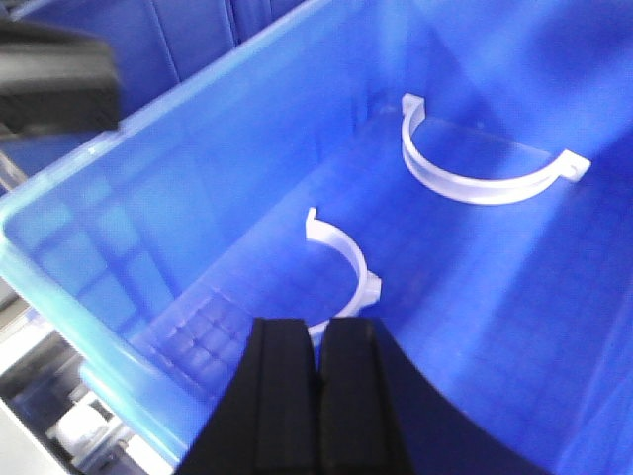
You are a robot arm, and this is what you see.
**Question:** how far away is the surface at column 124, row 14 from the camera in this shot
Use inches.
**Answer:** roughly 19.5 inches

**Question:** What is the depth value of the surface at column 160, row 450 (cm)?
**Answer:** roughly 19.9 centimetres

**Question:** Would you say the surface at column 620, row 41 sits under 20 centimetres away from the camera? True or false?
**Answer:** false

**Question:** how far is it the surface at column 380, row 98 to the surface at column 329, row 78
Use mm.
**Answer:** roughly 110 millimetres

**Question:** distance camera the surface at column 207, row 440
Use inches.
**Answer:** roughly 2.9 inches

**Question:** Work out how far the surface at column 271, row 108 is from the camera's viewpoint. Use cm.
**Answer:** roughly 41.3 centimetres

